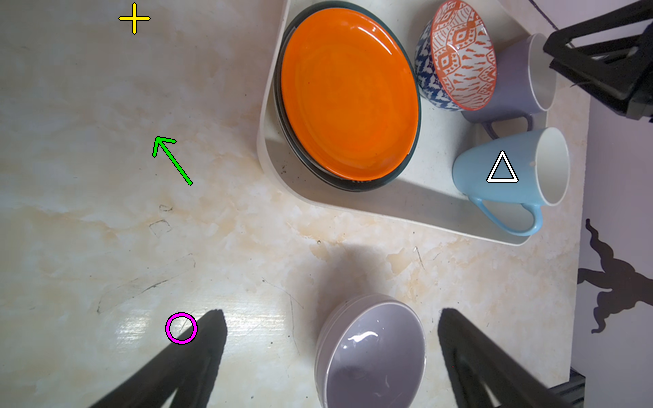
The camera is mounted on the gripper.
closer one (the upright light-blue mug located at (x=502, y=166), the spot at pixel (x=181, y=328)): The spot at pixel (x=181, y=328).
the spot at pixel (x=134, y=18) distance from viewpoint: 0.178 meters.
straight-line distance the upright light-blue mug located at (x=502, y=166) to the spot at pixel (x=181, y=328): 0.368 meters.
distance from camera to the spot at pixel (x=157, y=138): 0.185 meters.
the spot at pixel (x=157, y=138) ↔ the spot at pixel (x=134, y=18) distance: 0.088 meters.
